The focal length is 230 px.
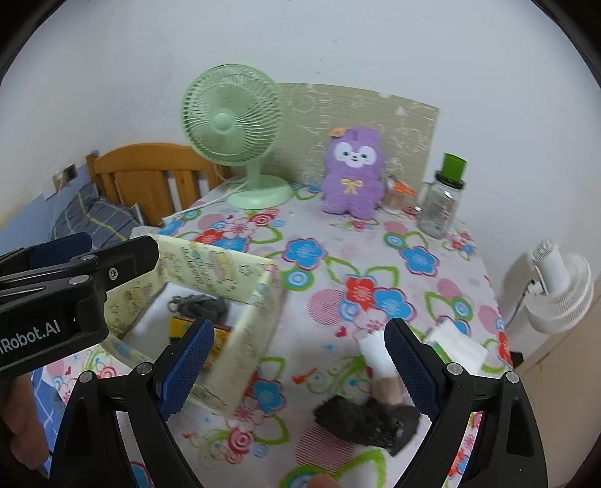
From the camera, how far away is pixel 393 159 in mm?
516

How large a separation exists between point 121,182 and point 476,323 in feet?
4.353

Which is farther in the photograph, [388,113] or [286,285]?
[388,113]

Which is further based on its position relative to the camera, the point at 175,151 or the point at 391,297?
the point at 175,151

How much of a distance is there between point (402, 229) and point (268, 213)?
29.9 centimetres

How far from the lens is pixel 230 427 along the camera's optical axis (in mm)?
186

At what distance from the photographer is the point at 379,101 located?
43.6 centimetres

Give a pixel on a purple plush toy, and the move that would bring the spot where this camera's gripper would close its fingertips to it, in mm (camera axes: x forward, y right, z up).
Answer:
(353, 173), offset (330, 115, 215)

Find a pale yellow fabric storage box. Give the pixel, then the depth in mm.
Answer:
[209,259], 260 mm

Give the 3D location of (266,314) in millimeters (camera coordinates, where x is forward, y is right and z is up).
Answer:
(232, -33, -59)

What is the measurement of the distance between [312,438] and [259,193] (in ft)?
1.635

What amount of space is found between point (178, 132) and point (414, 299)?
0.814 m

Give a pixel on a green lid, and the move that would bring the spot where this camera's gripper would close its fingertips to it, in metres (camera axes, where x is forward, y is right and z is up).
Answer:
(453, 167), offset (0.233, 0.309, 0.217)

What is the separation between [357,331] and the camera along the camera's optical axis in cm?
28.7

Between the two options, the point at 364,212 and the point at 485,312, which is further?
the point at 364,212

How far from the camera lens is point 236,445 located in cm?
17.1

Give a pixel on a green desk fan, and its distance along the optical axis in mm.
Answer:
[232, 128], 358 mm

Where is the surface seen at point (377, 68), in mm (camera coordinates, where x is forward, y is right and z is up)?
(381, 184, 440)

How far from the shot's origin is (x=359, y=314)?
307 millimetres

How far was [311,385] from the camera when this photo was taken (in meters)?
0.230

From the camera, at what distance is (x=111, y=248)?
2.96 inches
